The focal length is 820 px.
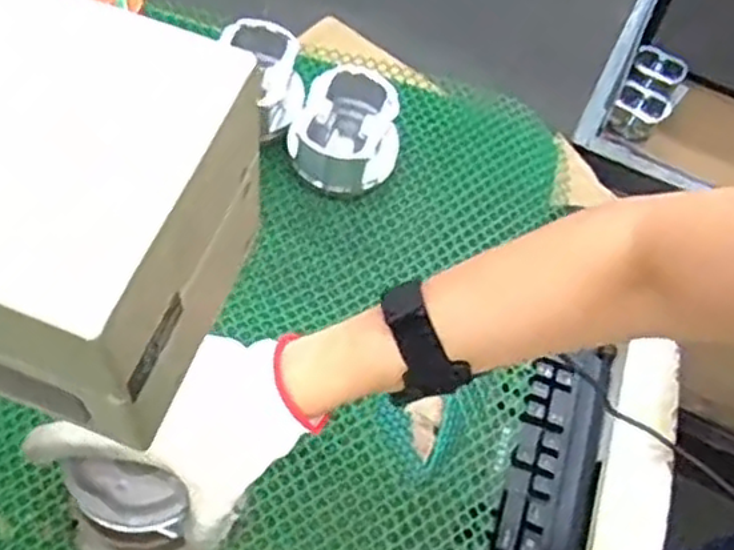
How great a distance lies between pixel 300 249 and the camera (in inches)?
27.17

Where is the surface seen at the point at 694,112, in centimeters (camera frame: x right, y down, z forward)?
(63.9, -31.8, 165.8)

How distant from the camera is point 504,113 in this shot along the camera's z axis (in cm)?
79.0

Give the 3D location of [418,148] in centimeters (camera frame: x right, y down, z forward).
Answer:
(4.7, -11.5, 75.5)

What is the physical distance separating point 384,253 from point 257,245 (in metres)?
0.106

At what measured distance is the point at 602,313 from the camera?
401 mm

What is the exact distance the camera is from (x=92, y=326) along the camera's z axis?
0.621 ft

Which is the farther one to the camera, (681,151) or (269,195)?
(681,151)

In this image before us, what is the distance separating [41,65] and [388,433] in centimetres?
43.0

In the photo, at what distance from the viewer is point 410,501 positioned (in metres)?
0.586

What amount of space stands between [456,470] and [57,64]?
0.463 meters

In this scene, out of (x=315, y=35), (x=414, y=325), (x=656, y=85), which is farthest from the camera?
(x=315, y=35)

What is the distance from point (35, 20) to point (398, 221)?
49.7 centimetres

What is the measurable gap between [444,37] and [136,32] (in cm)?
216.8

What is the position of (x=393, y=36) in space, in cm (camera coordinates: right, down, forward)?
(7.3, -66.3, 231.2)

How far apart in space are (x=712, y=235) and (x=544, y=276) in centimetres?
7.7

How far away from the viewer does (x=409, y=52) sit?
2.325 m

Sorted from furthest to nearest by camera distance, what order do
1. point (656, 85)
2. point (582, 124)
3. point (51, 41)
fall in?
point (656, 85)
point (582, 124)
point (51, 41)

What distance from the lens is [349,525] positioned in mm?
574

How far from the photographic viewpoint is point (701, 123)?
1.651 m

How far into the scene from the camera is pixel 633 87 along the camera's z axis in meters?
1.609

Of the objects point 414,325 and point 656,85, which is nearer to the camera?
point 414,325

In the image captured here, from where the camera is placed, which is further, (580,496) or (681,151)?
(681,151)
